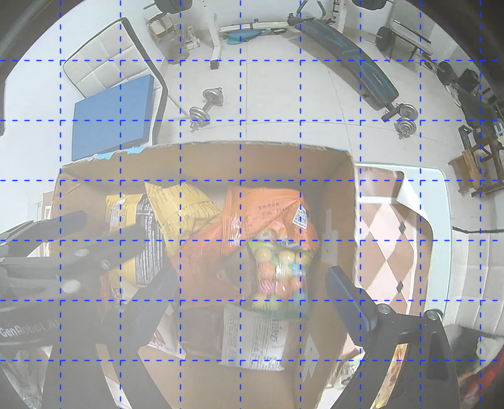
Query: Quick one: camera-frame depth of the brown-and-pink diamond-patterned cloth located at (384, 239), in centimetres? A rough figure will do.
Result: 21
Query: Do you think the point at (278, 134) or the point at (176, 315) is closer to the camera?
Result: point at (176, 315)
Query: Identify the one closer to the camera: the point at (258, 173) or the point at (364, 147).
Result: point at (258, 173)
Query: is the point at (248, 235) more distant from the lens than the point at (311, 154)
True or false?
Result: true
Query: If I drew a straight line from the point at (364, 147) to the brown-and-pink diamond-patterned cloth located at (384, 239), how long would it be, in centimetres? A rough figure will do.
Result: 98
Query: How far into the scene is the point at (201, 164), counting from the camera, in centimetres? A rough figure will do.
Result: 16
